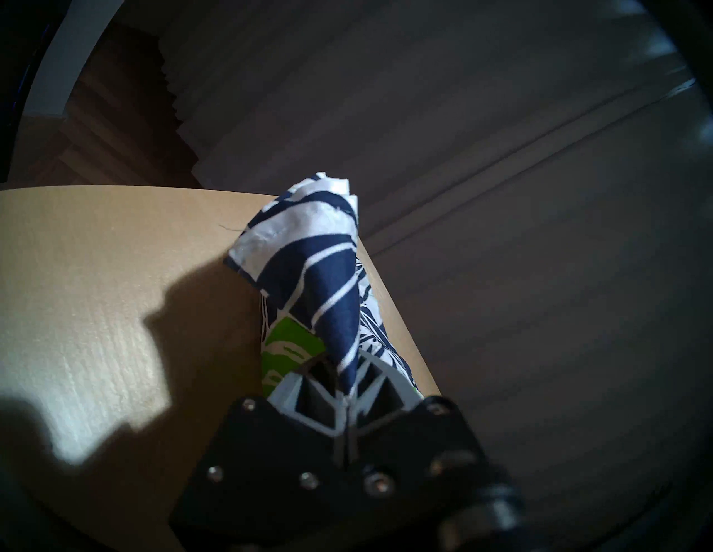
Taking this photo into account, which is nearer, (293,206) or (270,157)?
(293,206)

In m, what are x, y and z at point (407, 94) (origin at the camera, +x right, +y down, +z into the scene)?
(0.189, -0.603, 0.850)

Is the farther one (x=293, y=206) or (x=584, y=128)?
(x=584, y=128)

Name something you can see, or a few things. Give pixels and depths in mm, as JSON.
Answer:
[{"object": "leaf-print shorts", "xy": [324, 277], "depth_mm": 95}]

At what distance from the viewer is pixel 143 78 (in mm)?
1130

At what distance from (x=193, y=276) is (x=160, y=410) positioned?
84mm

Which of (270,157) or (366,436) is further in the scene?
(270,157)

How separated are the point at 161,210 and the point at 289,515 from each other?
7.57 inches

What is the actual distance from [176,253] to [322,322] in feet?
0.432

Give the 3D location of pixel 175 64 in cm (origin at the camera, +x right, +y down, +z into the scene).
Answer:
(-92.9, -111.4, 118.2)

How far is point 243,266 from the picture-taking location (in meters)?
0.103

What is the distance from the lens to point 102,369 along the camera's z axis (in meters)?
0.104

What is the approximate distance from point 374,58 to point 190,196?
38.58 inches

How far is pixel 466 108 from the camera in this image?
80.1cm

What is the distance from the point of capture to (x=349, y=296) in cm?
9.8

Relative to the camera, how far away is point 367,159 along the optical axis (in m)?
0.940

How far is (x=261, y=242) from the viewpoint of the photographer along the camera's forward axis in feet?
0.328

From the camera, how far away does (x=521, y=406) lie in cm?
90.7
